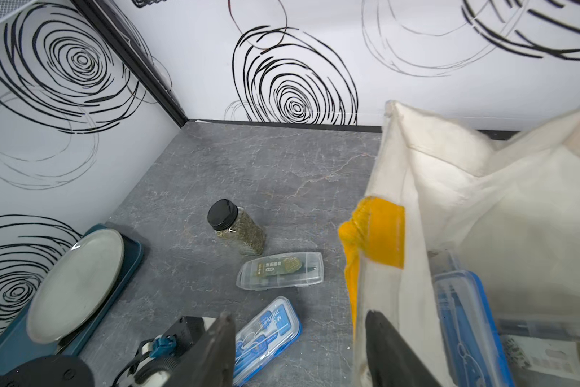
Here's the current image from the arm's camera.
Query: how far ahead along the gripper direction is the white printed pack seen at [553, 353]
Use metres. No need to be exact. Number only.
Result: 0.05
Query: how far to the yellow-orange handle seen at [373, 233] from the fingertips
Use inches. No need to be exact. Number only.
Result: 3
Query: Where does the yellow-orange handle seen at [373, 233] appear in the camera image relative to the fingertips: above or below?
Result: above
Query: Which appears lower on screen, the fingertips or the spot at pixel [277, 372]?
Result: the spot at pixel [277, 372]
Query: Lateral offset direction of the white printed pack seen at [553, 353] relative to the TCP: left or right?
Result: right
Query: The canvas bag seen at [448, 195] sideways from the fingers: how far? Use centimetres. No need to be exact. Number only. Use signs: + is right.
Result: 11
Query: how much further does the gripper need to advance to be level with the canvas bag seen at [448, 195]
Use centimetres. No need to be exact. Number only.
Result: 10
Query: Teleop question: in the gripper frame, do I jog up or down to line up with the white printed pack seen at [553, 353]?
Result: down
